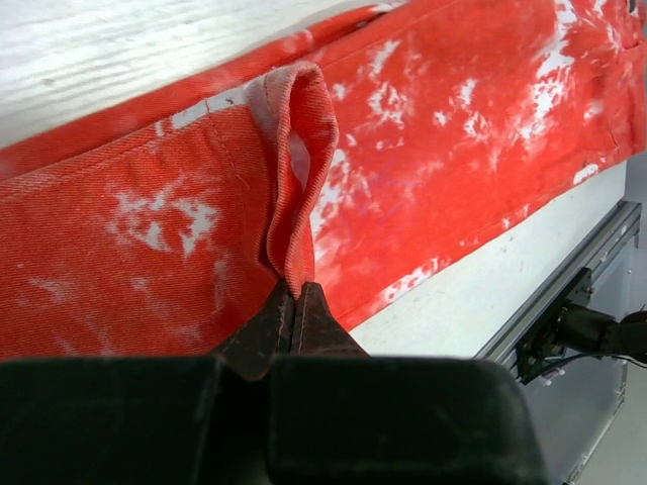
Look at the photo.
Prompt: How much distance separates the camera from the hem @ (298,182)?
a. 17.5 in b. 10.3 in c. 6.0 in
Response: c

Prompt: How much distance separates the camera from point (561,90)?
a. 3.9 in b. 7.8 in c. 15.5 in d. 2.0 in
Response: c

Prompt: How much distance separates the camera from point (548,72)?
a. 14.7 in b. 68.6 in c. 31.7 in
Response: a

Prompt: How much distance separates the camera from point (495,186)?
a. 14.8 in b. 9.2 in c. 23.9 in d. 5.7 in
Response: a

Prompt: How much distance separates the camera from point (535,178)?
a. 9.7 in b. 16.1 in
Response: b

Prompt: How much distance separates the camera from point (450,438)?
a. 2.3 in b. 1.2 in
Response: b

